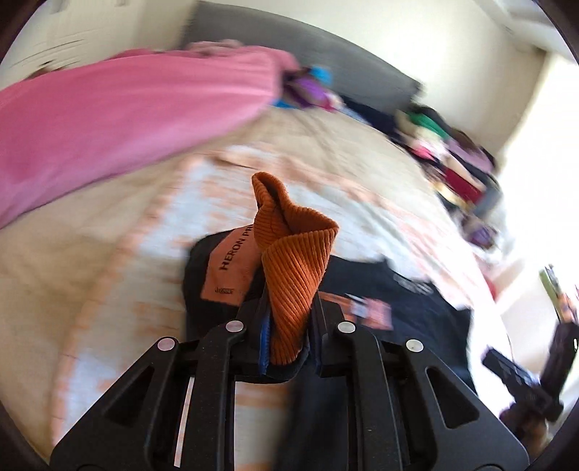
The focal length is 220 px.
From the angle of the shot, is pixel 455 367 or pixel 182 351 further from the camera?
pixel 455 367

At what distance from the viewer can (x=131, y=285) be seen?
0.665 feet

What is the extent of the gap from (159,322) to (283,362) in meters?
0.179

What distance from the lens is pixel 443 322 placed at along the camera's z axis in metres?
0.314

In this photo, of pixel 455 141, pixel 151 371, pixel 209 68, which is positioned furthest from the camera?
pixel 455 141

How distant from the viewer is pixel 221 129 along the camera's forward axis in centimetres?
49.0

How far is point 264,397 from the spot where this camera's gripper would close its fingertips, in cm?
14.6

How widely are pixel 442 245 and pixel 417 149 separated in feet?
3.706

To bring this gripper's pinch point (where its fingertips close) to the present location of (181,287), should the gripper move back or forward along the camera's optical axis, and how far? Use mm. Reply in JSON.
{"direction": "forward", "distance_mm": 99}

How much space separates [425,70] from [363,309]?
2.384m

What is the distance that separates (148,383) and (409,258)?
51.9cm

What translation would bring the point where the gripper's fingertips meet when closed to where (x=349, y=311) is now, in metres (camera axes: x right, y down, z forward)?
(0.080, 0.070, 0.142)

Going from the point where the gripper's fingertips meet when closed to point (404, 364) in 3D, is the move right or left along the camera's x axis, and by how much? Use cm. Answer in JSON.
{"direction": "right", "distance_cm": 3.8}

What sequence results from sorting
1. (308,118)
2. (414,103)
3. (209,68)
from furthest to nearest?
(414,103)
(308,118)
(209,68)

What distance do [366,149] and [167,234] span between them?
0.953 meters

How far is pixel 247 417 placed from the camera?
15.9cm

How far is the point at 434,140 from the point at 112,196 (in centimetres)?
186.6

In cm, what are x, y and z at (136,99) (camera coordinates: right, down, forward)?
(-26.5, -22.9, 27.0)

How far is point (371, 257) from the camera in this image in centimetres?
40.2

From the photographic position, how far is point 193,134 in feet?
1.335

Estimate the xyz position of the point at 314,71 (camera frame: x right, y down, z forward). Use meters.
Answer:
(0.108, -0.681, 0.773)

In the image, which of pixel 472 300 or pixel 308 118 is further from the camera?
pixel 308 118

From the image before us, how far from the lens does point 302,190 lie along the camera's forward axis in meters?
0.467

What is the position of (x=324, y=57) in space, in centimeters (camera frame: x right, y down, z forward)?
(28.3, -140.1, 138.6)

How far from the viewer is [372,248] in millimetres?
423

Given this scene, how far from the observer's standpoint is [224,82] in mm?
469
